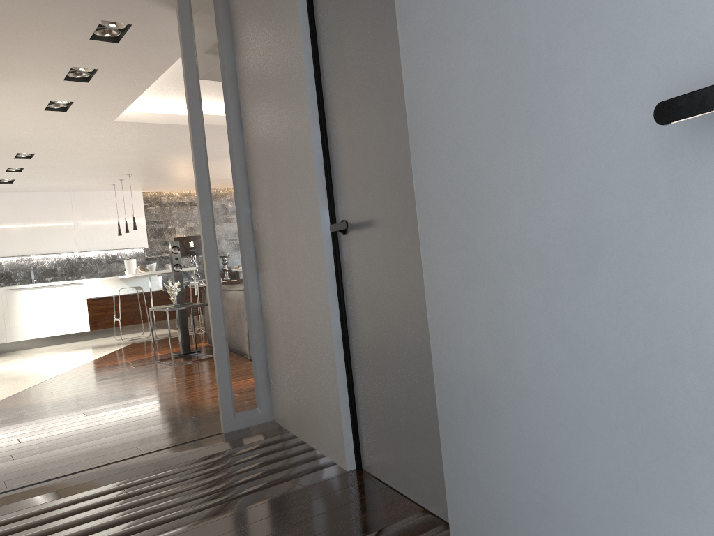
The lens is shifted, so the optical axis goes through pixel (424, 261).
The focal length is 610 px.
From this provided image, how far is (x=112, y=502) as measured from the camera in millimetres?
2373

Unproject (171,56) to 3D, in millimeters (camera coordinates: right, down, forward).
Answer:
(-1900, -1538, 4606)

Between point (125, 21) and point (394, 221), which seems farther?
point (125, 21)

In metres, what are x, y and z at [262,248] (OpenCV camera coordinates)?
(-0.86, -0.07, 3.26)

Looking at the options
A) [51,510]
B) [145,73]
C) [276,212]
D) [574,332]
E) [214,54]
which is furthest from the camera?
[145,73]

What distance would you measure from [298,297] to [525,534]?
72.7 inches

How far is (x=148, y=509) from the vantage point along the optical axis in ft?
7.39

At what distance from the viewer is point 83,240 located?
10.4 m

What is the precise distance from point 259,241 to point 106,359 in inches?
195

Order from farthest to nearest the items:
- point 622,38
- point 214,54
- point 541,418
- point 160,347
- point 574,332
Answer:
point 160,347
point 214,54
point 541,418
point 574,332
point 622,38

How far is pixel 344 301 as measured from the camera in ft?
8.02

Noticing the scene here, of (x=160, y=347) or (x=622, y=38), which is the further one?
(x=160, y=347)

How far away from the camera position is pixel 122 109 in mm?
5858

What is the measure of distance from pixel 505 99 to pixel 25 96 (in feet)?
18.1

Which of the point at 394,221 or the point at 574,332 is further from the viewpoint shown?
the point at 394,221

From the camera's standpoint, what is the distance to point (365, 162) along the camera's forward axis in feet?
7.06

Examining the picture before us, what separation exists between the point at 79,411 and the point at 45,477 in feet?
5.21

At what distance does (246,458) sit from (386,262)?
1.29 metres

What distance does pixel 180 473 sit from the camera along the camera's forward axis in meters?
2.64

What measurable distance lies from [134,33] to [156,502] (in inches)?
125

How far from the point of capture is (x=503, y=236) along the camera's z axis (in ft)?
3.63

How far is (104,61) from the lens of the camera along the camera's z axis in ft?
14.9

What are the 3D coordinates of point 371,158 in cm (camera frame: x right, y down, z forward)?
(-18, -35, 211)
